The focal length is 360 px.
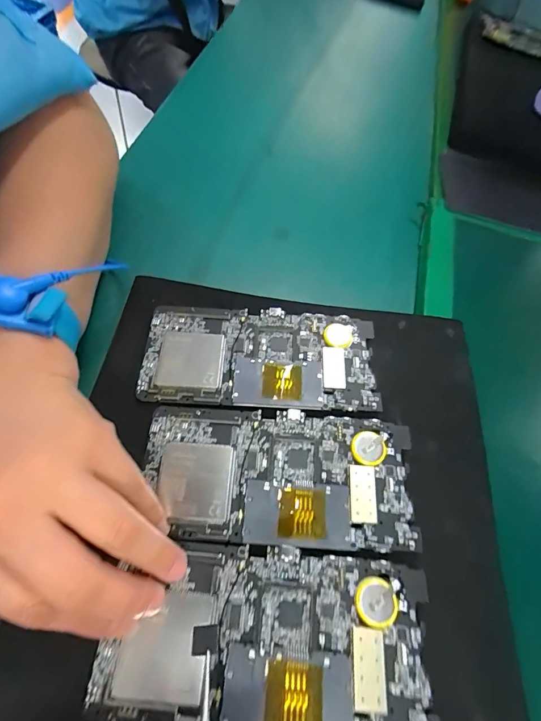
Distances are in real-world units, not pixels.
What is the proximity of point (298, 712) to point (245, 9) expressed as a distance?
982mm

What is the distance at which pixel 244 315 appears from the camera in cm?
25.6

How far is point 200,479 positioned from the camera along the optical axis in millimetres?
203

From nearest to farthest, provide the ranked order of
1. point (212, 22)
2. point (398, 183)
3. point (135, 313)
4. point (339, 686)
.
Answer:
point (339, 686)
point (135, 313)
point (398, 183)
point (212, 22)

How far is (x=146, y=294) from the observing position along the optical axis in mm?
269

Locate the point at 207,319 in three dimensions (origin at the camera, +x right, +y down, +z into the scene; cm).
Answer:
(-4.5, -2.9, 25.4)

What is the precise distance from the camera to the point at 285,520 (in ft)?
0.636

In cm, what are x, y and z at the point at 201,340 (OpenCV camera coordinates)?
(-4.7, -1.4, 24.4)

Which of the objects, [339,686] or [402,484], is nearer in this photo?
[339,686]

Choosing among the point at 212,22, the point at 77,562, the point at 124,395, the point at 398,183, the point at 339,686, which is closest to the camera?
the point at 77,562

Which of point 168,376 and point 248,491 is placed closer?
point 248,491

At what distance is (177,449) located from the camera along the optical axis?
8.25 inches

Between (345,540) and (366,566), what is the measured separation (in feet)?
0.051

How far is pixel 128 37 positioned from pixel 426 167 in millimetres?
636

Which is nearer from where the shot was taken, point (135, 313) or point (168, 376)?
point (168, 376)

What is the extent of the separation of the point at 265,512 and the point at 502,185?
40.3 cm

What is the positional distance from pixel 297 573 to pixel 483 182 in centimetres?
41.1

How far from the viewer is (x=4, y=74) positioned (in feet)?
0.608

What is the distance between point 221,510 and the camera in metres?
0.198

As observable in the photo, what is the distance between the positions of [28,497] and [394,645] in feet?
0.577

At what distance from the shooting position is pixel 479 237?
355mm

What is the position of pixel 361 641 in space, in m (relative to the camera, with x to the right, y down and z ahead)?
(0.043, 0.132, 0.168)

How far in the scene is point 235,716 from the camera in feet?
0.510
